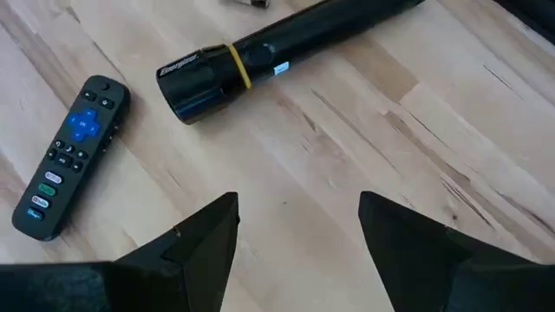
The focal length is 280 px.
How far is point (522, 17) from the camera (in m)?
0.24
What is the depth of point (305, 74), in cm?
24.3
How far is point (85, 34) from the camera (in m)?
0.27
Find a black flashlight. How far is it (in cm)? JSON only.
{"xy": [206, 78], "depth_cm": 20.2}
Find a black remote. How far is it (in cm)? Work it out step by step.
Pixel: (81, 141)
Opposite edges: (29, 235), (115, 80)
Span in the image = sqrt((115 - 29)^2 + (235 - 80)^2) = 177 px
Physical span ≈ 13.8 cm
Distance = focal length * physical span / span in the image = 280 * 13.8 / 177 = 21.8 cm
